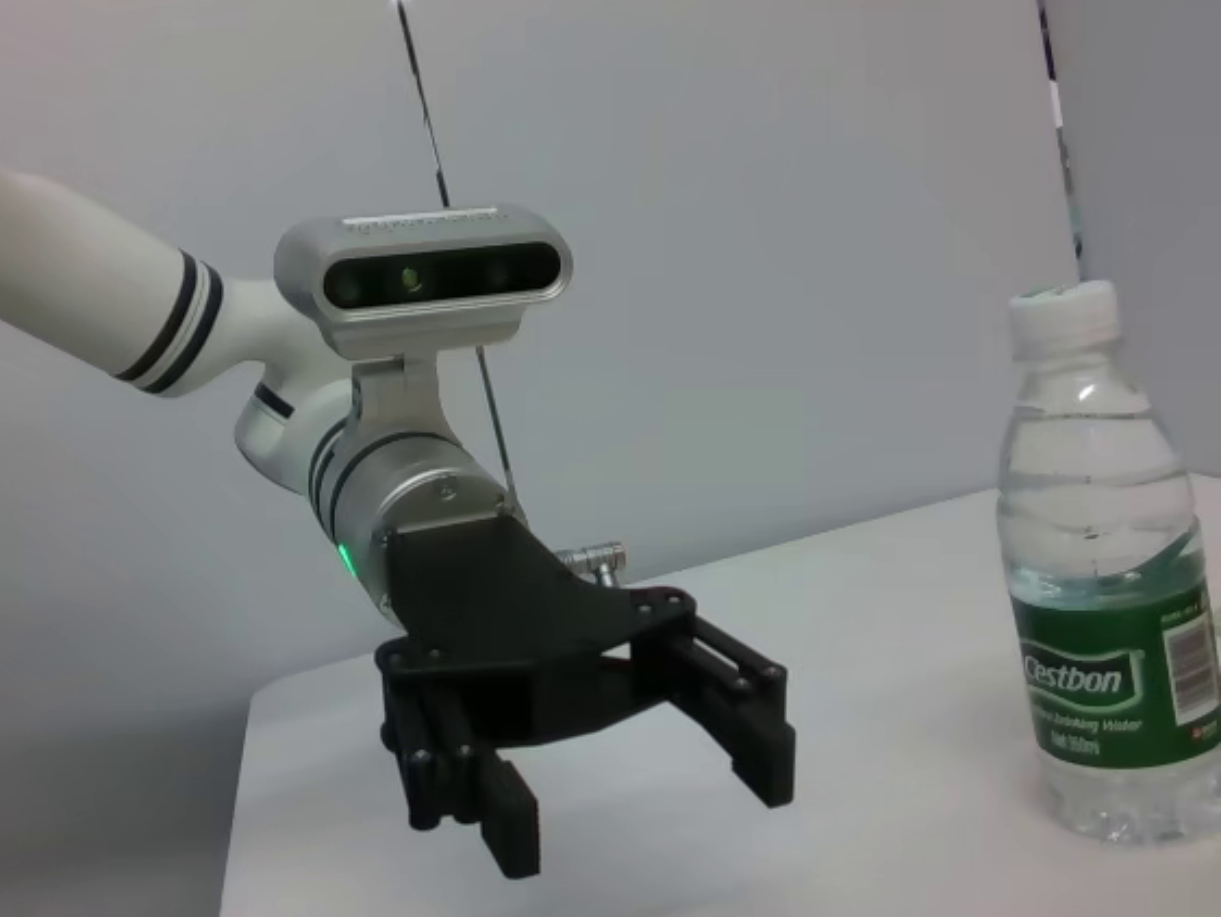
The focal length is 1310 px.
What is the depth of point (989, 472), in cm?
90.8
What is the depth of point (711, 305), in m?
0.868
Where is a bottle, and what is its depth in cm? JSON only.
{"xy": [1102, 605], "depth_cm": 40.5}
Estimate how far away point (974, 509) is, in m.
0.864
